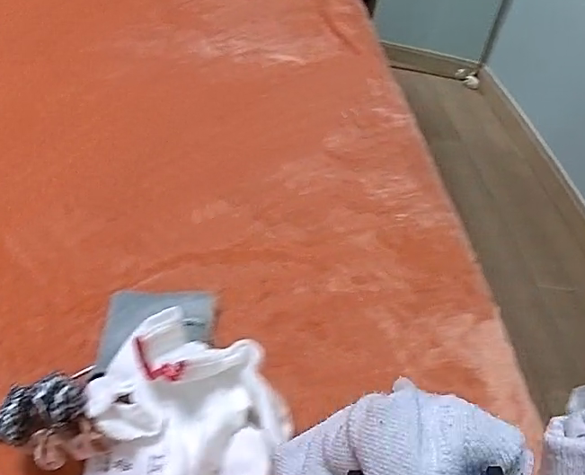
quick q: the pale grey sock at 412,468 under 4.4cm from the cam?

no

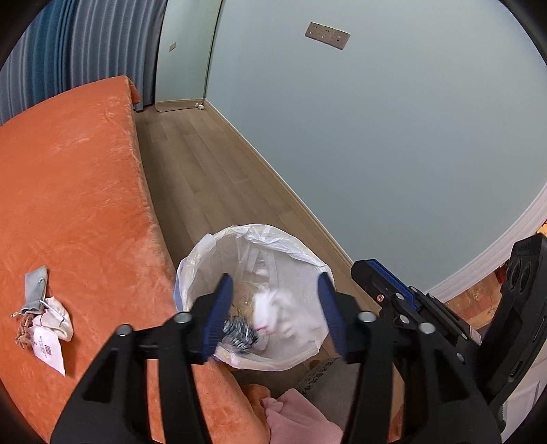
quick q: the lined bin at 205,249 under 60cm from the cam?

yes

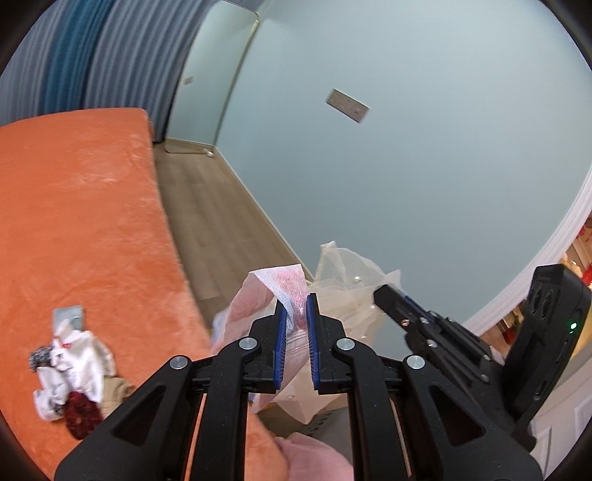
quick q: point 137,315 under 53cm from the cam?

yes

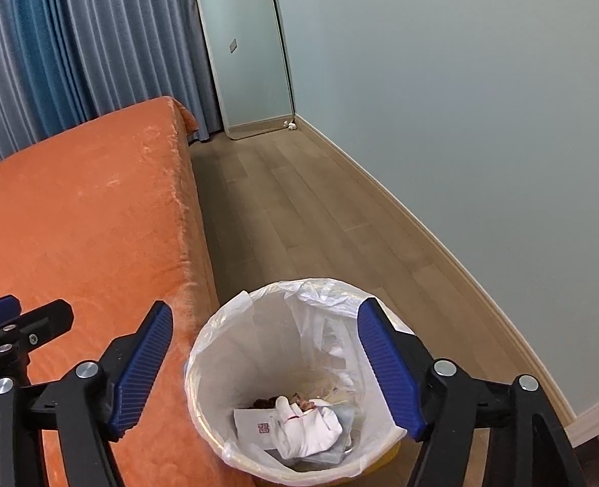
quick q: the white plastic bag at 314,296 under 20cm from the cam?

no

